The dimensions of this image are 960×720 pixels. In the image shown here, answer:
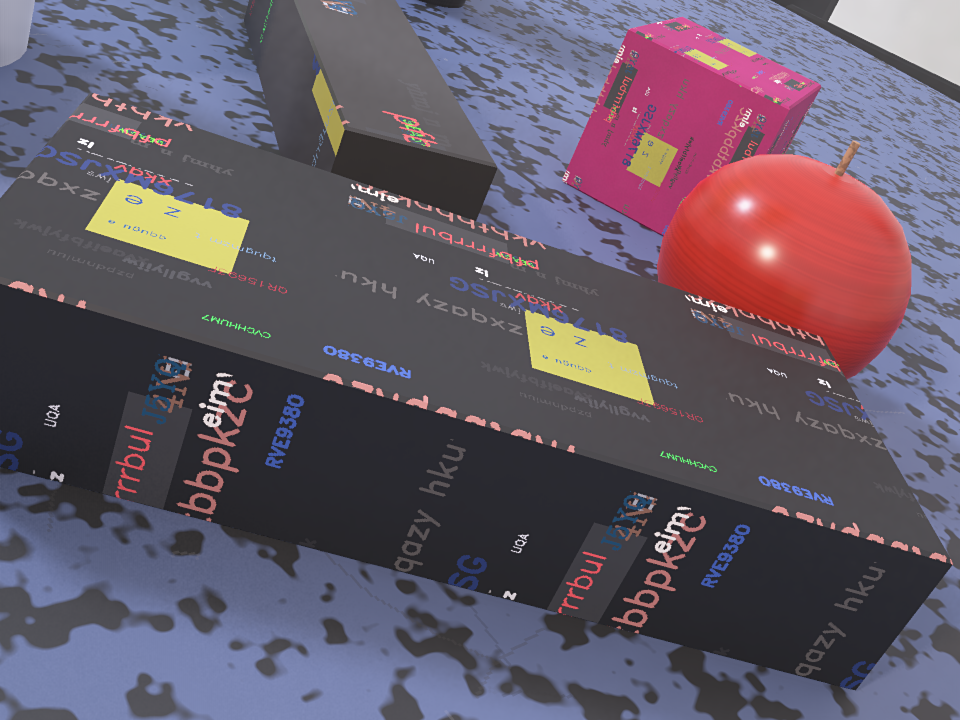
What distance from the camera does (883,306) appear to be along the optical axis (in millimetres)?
308

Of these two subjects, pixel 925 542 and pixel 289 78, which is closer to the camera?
pixel 925 542

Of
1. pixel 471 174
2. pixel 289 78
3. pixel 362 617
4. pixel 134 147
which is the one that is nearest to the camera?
pixel 362 617

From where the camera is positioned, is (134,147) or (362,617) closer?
(362,617)

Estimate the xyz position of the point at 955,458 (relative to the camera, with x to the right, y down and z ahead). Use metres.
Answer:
(0.151, 0.031, 0.356)

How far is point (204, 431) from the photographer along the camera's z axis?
19.7 cm

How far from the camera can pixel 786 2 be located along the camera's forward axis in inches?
126.97

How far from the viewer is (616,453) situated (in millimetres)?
205

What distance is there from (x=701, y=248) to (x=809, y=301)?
0.03m

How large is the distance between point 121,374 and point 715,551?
0.375 feet

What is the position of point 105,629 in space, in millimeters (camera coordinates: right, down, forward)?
(-60, 43, 179)

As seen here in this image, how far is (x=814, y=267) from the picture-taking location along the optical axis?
300mm

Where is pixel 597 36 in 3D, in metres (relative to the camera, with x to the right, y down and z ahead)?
(0.072, -0.198, 0.684)

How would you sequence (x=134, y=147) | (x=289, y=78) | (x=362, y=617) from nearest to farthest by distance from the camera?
(x=362, y=617), (x=134, y=147), (x=289, y=78)

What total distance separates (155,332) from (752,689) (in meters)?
0.14

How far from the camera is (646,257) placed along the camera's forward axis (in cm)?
40.4

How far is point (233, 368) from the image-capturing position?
0.625ft

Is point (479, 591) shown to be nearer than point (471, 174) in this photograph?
Yes

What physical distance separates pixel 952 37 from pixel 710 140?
482.9 centimetres

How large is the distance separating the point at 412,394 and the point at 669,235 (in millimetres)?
157

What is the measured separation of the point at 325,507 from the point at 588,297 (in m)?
0.09

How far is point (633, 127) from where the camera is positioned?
419 mm

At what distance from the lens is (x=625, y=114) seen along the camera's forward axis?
418 mm
